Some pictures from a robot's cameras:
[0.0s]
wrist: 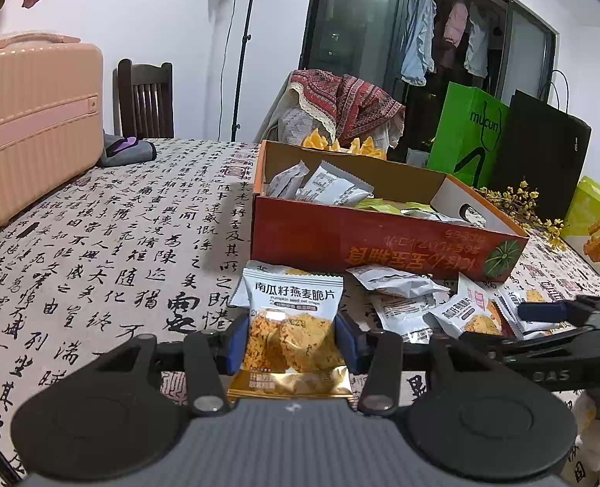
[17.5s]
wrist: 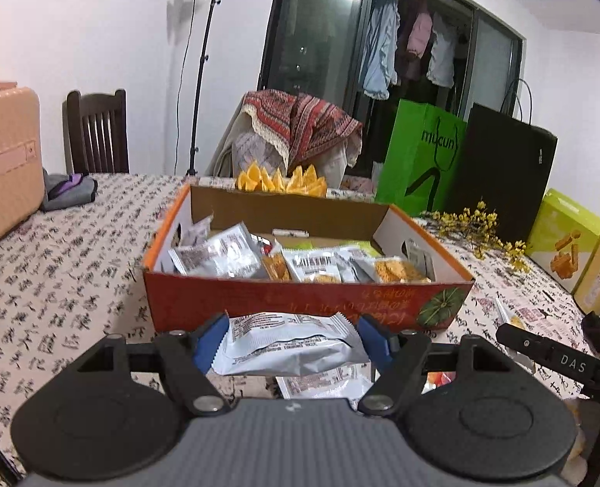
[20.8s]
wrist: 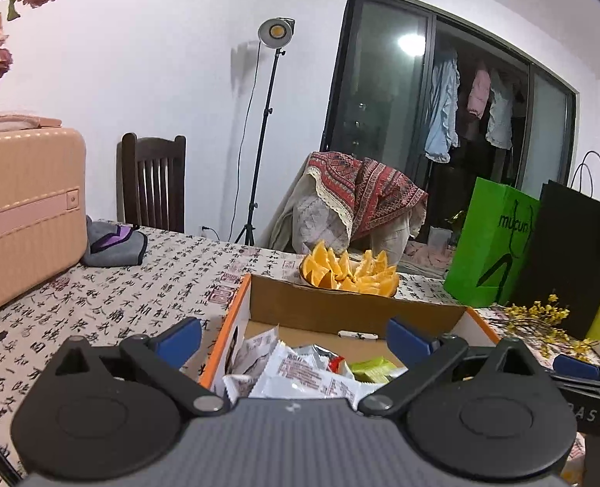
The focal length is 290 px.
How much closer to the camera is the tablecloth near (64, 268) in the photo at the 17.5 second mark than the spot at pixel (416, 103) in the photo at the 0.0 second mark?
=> 97.9 in
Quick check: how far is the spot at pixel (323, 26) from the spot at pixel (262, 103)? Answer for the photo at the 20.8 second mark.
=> about 28.6 in
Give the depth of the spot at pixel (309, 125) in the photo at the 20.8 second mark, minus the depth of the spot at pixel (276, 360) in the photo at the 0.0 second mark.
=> 62.5 in
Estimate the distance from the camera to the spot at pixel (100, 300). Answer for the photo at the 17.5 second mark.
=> about 9.8 in
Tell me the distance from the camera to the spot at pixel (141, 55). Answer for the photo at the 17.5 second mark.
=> about 40.1 in
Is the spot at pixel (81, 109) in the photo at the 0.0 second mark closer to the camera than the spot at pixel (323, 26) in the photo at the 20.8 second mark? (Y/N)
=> Y
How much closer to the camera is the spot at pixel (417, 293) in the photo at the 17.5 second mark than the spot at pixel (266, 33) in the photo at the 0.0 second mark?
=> 46.7 in
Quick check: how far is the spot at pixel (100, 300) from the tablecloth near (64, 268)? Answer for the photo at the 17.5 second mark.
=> about 3.6 in
